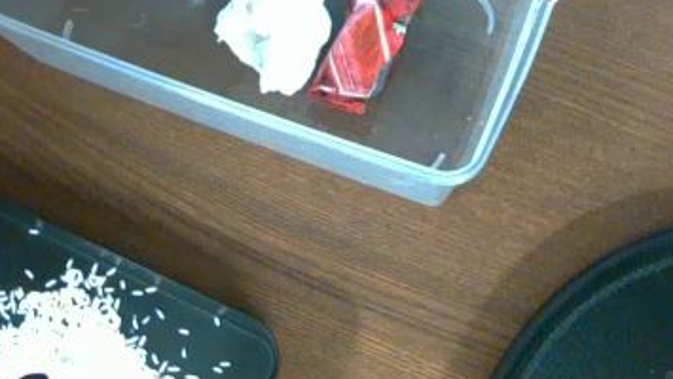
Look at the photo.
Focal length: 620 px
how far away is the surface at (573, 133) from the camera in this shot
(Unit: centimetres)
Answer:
38.2 centimeters
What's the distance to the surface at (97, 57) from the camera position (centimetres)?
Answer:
30.9 centimeters
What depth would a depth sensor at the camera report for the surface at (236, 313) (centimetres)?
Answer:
35.4 centimeters
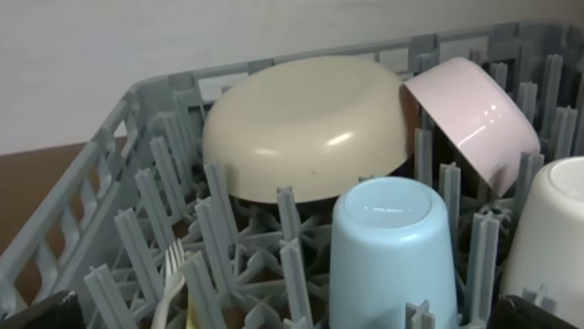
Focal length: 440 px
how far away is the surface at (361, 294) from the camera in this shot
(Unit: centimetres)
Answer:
22.6 centimeters
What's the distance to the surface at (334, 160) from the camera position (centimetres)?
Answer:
32.0 centimeters
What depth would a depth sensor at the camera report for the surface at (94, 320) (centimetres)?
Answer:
30.5 centimeters
